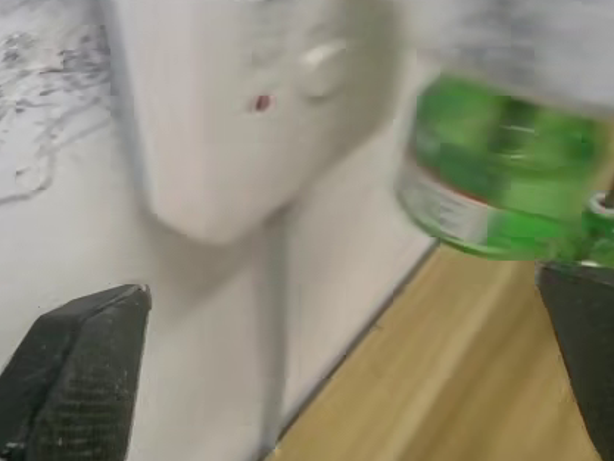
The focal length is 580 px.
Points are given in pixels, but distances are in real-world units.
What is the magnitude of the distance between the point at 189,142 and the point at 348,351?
28.1cm

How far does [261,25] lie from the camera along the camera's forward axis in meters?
0.119

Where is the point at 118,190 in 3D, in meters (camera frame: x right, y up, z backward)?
(-0.047, 0.010, -0.145)

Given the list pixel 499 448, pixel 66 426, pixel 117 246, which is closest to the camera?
pixel 66 426

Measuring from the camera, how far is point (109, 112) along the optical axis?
0.436ft

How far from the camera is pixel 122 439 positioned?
0.086 m

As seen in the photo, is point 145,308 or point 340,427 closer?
point 145,308

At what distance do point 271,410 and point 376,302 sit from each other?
114 mm

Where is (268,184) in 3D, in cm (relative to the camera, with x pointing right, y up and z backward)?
(-1.0, 1.1, -14.5)

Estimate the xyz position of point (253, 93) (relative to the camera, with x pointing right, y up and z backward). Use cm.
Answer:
(-1.2, 2.9, -12.6)

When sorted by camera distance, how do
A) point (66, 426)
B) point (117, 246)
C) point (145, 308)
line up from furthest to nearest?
point (117, 246) > point (145, 308) > point (66, 426)

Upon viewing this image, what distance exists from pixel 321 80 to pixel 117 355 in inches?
3.32

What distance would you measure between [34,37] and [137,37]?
21mm

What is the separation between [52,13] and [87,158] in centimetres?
3.3

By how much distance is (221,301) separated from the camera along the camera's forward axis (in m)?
0.206

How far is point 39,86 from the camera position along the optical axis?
116mm

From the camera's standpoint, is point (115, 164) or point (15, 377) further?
point (115, 164)

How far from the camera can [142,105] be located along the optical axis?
0.382ft

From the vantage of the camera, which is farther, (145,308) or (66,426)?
(145,308)

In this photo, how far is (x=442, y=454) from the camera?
324 millimetres

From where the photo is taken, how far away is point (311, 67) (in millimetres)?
137

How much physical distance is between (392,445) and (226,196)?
0.244 metres

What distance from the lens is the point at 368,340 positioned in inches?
15.20
